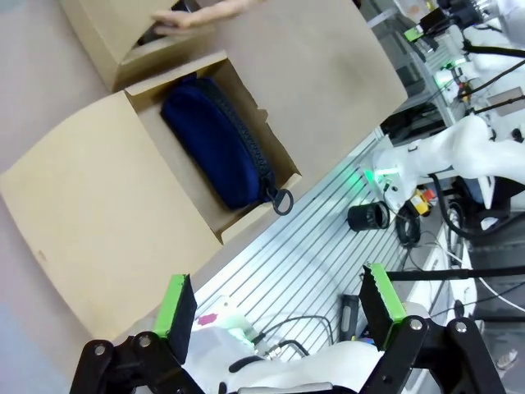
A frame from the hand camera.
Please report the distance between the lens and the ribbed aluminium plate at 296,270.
About 73.4 centimeters from the camera.
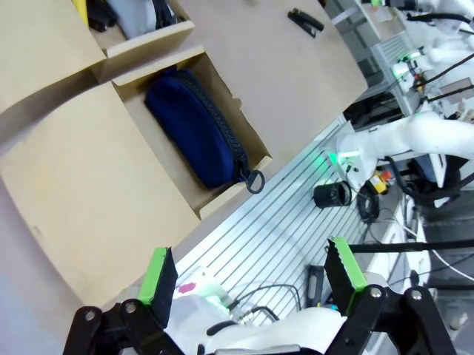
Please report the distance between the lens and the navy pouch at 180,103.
About 42.2 centimeters from the camera.
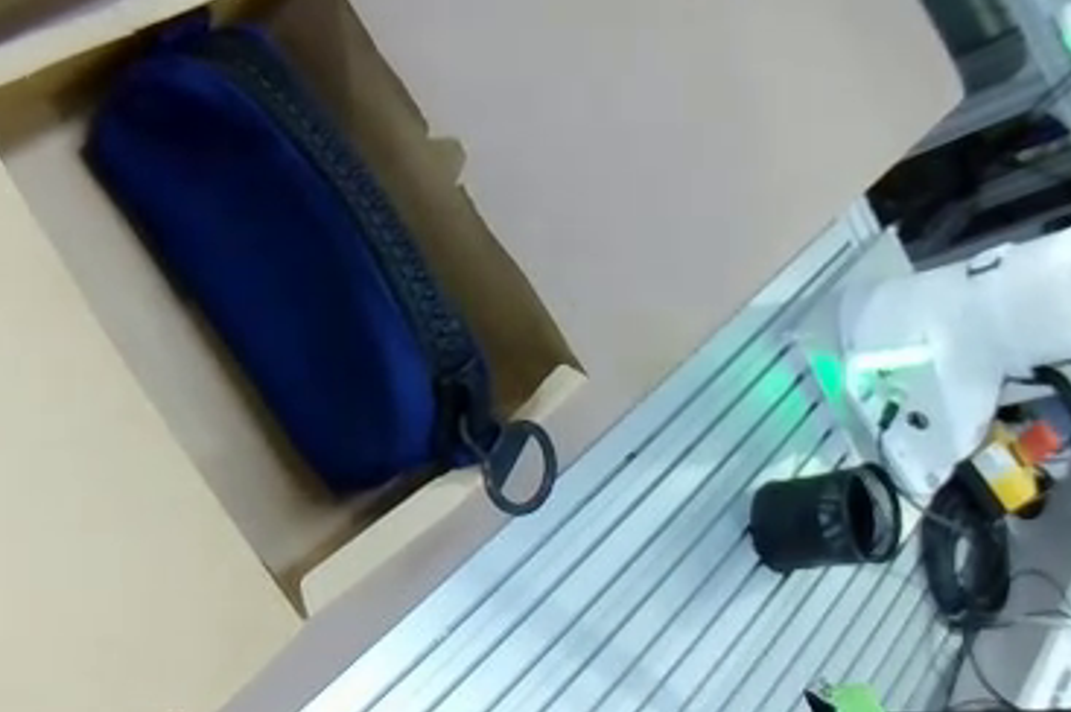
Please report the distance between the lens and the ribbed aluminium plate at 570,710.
About 73.5 centimeters from the camera.
